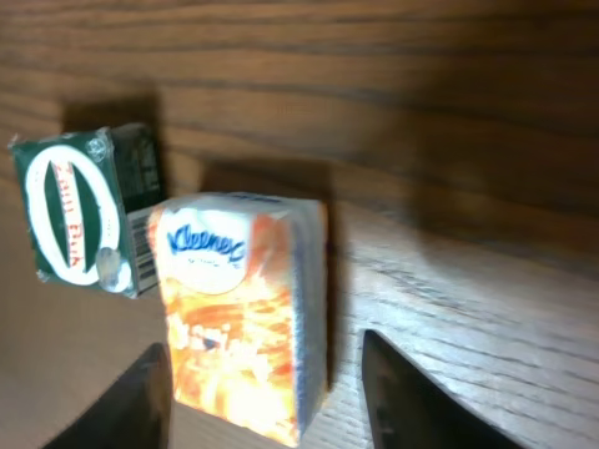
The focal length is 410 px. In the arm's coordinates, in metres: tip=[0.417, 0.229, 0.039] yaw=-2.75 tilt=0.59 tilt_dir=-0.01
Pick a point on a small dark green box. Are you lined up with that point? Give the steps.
Small dark green box: at (89, 173)
Going straight down, the gripper lands at: (297, 331)
Gap right in the image ≈ -0.086 m
Gap up in the image ≈ 0.040 m
Image right, in the arm's axes = (cos(yaw), sin(yaw)) = (cos(-2.75), sin(-2.75)) = (-0.924, -0.382)
Image up, in the arm's axes = (-sin(yaw), cos(yaw)) = (0.382, -0.924)
Move = gap right × image right + gap up × image up = -0.086 × (-0.924, -0.382) + 0.040 × (0.382, -0.924) = (0.095, -0.004) m
Target = tip + move = (0.417, 0.229) + (0.095, -0.004) = (0.512, 0.225) m
Length of the move = √(0.095² + (-0.004)²) = 0.095 m
Lined up (within 0.02 m)? 0.095 ≥ 0.02, so no
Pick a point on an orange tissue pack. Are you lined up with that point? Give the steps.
Orange tissue pack: at (236, 242)
Going straight down, the gripper lands at: (297, 331)
Gap right in the image ≈ -0.017 m
Gap up in the image ≈ 0.025 m
Image right, in the arm's axes = (cos(yaw), sin(yaw)) = (cos(-2.75), sin(-2.75)) = (-0.924, -0.382)
Image up, in the arm's axes = (-sin(yaw), cos(yaw)) = (0.382, -0.924)
Move = gap right × image right + gap up × image up = -0.017 × (-0.924, -0.382) + 0.025 × (0.382, -0.924) = (0.025, -0.017) m
Target = tip + move = (0.417, 0.229) + (0.025, -0.017) = (0.442, 0.212) m
Length of the move = √(0.025² + (-0.017)²) = 0.030 m
Lined up (within 0.02 m)? 0.030 ≥ 0.02, so no
